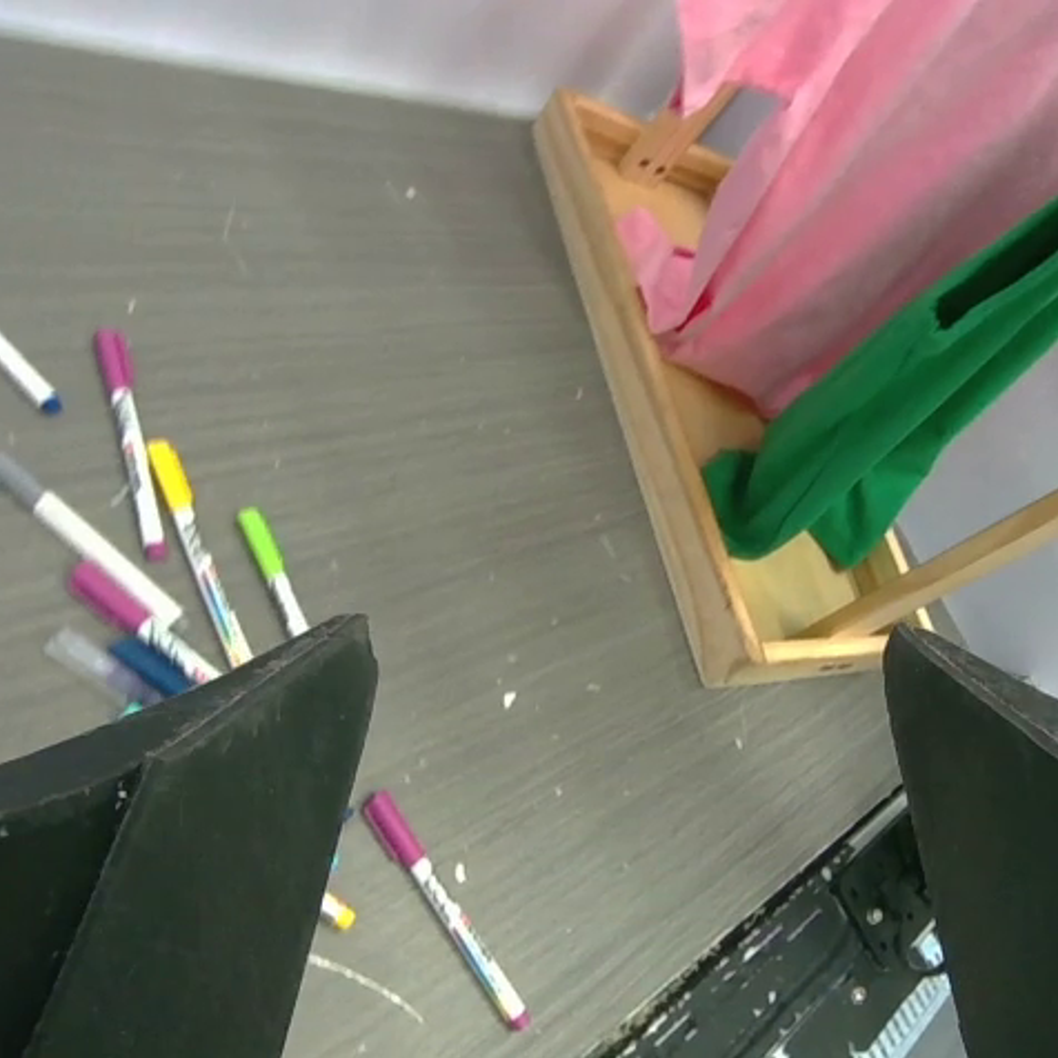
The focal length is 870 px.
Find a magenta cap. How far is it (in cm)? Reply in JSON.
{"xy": [94, 587], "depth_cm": 41.7}
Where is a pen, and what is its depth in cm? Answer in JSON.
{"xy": [396, 834], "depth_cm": 45.0}
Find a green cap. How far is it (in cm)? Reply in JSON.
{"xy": [252, 523], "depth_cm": 47.9}
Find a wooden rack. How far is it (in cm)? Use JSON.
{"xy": [781, 616], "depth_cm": 71.5}
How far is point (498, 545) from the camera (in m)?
0.585
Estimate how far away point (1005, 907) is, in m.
0.101
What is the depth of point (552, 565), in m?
0.604
